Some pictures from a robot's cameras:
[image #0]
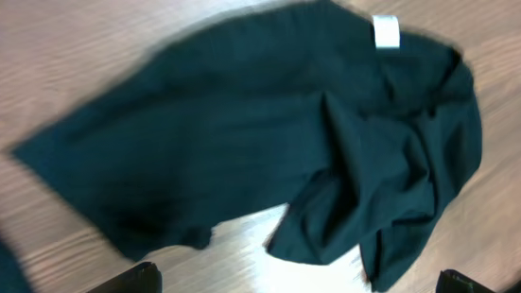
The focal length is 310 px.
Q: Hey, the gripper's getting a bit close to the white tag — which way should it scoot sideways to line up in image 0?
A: right
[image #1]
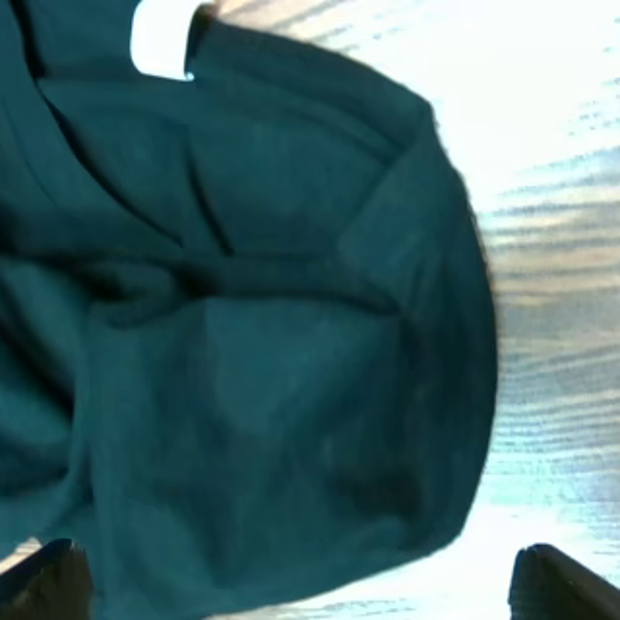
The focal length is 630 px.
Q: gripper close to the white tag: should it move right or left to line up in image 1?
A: left
